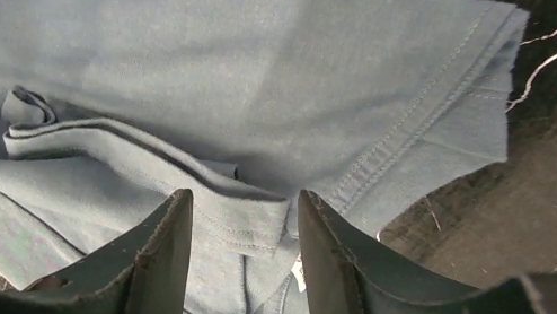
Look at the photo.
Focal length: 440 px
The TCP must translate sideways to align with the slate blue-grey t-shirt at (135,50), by 5 centimetres left.
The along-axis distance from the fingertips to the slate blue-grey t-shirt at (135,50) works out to 8 centimetres.
